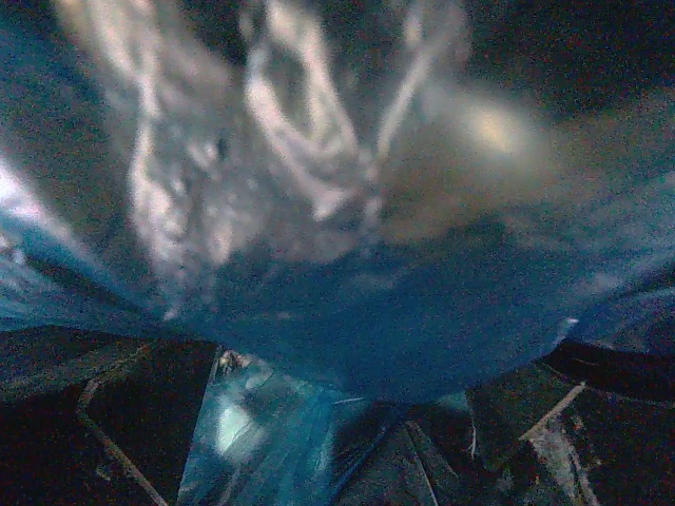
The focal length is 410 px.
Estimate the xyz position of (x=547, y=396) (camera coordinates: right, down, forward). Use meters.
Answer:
(0.042, 0.028, 0.081)

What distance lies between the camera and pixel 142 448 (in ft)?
0.309

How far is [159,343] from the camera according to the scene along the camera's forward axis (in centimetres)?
10.2

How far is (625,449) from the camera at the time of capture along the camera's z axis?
0.061 metres

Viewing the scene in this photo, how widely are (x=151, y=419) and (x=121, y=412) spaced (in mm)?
15

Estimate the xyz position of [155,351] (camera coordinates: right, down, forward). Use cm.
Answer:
(-4.5, 2.3, 10.0)

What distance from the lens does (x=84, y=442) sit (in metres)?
0.075

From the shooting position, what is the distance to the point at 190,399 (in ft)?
0.396

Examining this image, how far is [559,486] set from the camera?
77mm

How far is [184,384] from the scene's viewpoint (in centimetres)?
11.6

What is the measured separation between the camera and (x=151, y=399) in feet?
0.320

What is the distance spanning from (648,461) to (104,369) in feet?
0.317

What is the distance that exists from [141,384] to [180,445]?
1.26 inches

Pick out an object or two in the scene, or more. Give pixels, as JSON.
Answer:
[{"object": "bag", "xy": [422, 338]}]
